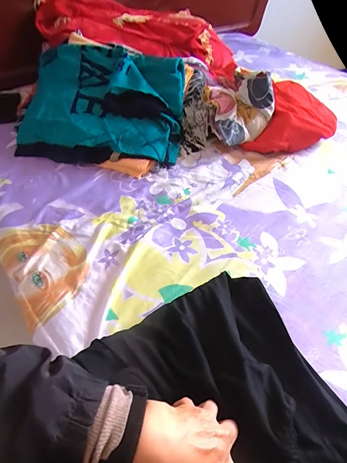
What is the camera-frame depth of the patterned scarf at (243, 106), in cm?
79.0
